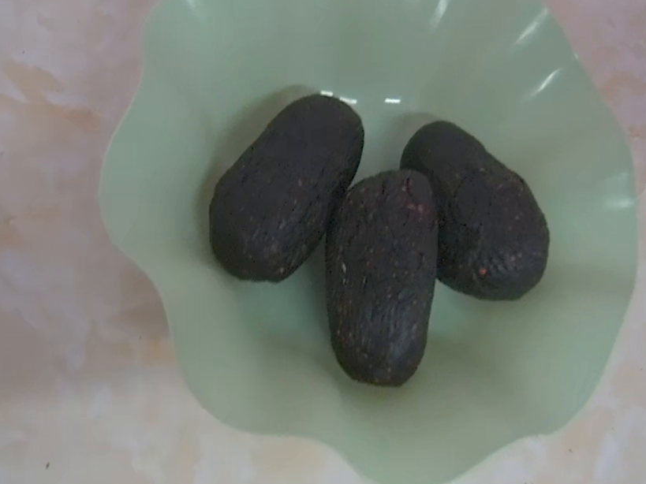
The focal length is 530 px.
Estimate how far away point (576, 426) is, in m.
0.281
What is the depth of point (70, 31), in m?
0.264
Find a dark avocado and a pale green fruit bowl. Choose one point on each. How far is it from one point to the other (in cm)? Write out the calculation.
Dark avocado: pixel (274, 202), depth: about 21.5 cm
Pale green fruit bowl: pixel (348, 9), depth: about 25.1 cm
Difference across the image: about 9.9 cm
Depth difference = 25.1 - 21.5 = 3.6 cm
Straight-line distance = sqrt(difference across the image^2 + depth difference^2) = sqrt(9.9^2 + 3.6^2) = 10.5 cm
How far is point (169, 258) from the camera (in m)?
0.196
